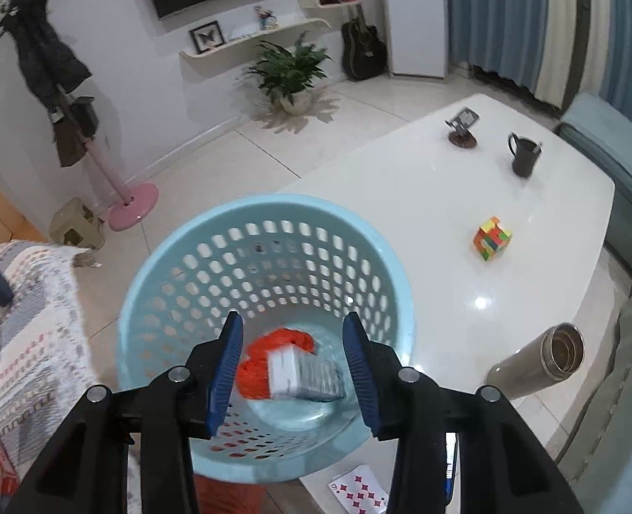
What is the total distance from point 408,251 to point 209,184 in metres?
1.220

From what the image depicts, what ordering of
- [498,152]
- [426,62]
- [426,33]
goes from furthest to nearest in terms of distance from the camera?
[426,62], [426,33], [498,152]

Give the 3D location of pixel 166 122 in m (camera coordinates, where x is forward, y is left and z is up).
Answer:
(1.437, 0.911, 0.832)

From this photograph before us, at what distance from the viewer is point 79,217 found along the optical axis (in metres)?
1.142

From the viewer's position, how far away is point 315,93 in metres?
1.882

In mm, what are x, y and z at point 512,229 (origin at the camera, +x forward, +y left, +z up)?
(526, -444, 58)

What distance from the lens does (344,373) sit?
387 mm

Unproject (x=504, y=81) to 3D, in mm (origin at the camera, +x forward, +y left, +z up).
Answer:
(1671, -1642, 1458)

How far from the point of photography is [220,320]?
37.7cm

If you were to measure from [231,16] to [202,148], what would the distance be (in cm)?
91.2

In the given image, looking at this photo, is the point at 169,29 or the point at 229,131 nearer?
the point at 169,29

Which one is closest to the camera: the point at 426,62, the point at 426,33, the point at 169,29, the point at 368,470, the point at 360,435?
the point at 360,435

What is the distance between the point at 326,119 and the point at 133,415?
1816mm

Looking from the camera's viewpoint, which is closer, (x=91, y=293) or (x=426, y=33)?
(x=91, y=293)

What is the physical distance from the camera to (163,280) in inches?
11.11

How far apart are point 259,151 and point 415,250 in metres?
1.265

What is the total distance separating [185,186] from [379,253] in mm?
1498

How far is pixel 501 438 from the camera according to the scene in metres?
0.051

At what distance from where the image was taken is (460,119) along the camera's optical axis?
0.681 metres

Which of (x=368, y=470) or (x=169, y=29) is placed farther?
(x=169, y=29)

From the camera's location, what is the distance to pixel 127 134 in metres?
1.314

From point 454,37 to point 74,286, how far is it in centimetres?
268.4

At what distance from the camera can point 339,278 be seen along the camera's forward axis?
336mm
